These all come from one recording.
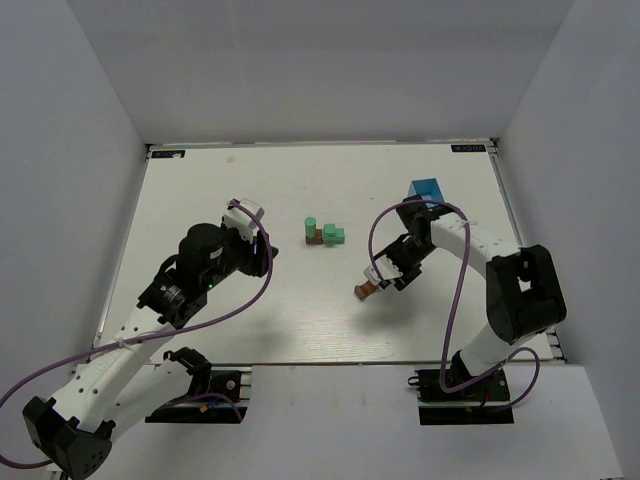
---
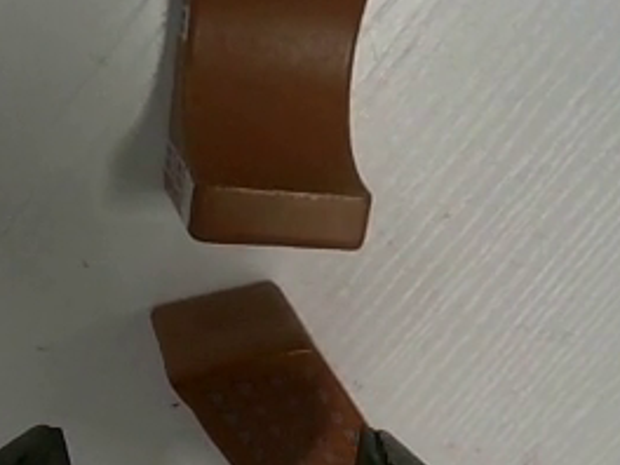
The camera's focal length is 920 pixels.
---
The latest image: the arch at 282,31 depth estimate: 15 cm.
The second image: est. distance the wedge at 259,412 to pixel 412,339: 5 cm.
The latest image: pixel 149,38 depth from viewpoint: 16 cm.
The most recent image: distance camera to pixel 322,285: 19 cm.
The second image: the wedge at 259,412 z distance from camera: 15 cm.
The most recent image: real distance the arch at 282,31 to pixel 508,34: 5 cm.
